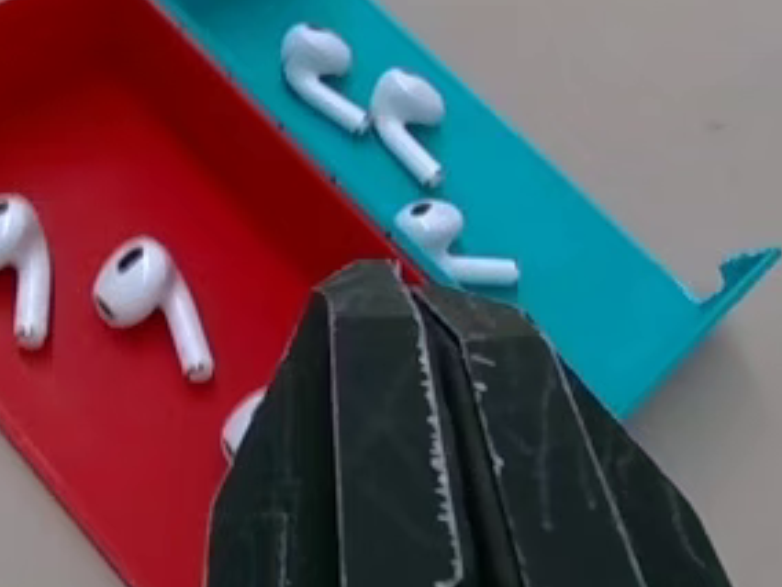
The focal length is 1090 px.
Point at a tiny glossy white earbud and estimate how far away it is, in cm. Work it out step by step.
Position in the image: (406, 97)
Endpoints: (402, 165), (410, 74)
Size in the image = sqrt((410 - 402)^2 + (165 - 74)^2) = 91 px
Real size ≈ 2.3 cm
Distance from the camera = focal length * real size / size in the image = 1090 * 2.3 / 91 = 27.5 cm
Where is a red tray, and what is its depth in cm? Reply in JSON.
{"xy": [70, 97], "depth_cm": 24.8}
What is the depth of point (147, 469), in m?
0.20
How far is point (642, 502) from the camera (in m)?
0.07
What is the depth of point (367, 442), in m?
0.07
